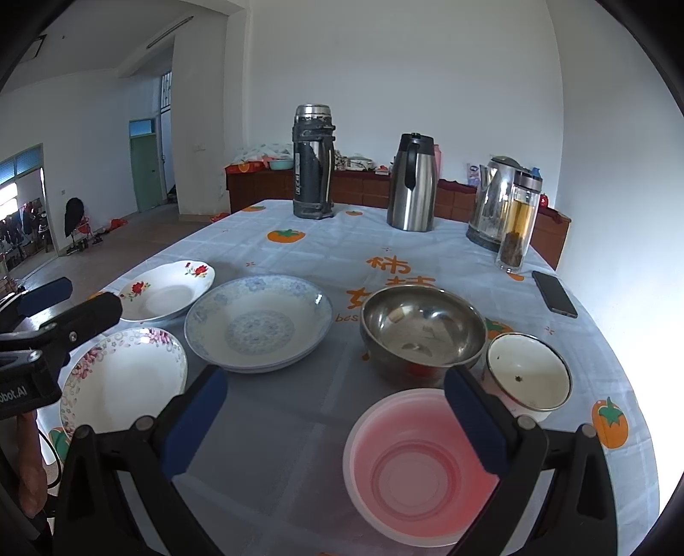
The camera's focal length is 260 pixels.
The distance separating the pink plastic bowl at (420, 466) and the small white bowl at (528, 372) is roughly 173 millimeters.
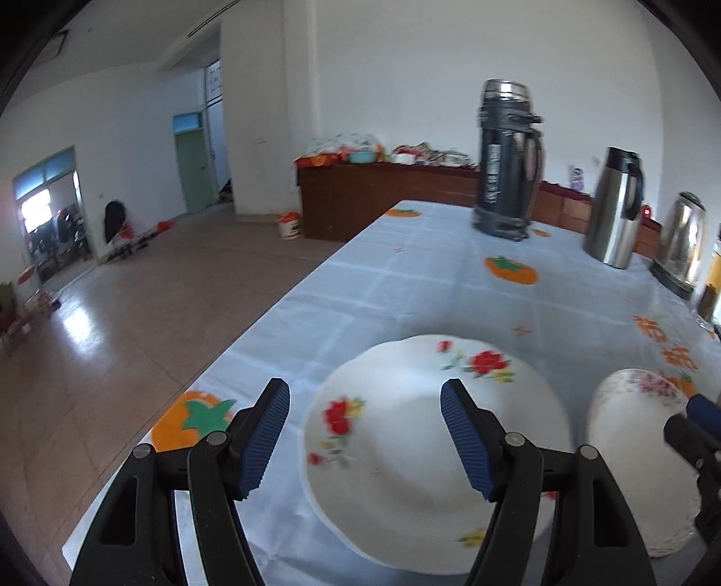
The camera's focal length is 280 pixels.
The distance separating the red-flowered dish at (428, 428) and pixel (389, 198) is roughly 2314 millimeters.
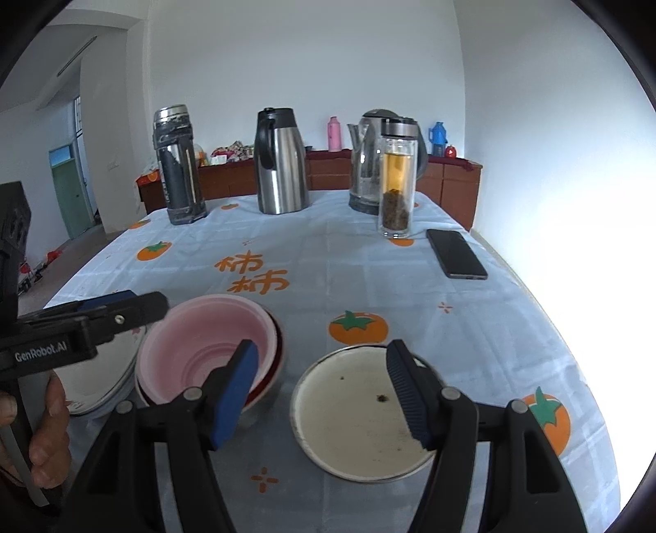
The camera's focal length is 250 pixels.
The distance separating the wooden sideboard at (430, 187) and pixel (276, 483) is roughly 2414 millimeters.
